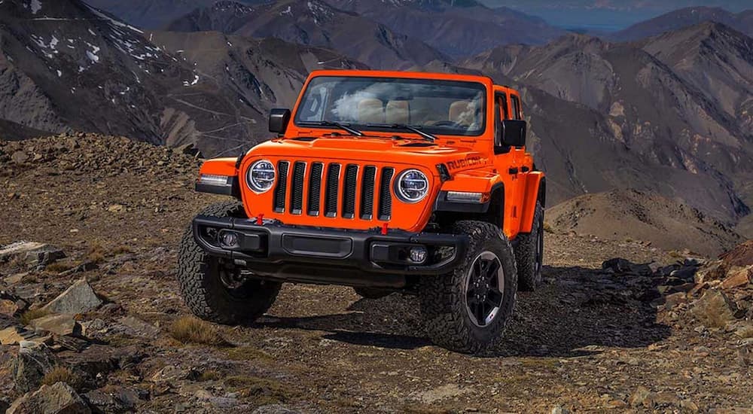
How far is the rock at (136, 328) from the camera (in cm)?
810.2
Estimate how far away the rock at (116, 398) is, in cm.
585.5
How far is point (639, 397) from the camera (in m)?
6.320
